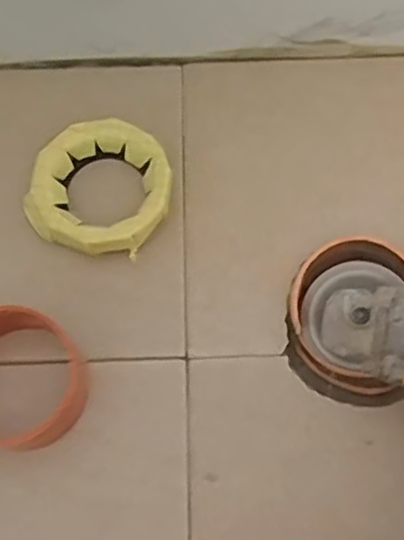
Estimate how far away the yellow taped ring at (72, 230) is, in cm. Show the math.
Opposite edges: (25, 195), (171, 194)
Actual size ≈ 13.1 cm
Apparent size = √((171 - 25)² + (195 - 194)²) = 146 px
Focal length ≈ 680 px
Depth = focal length × actual size / apparent size = 680 × 13.1 / 146 = 61.0 cm
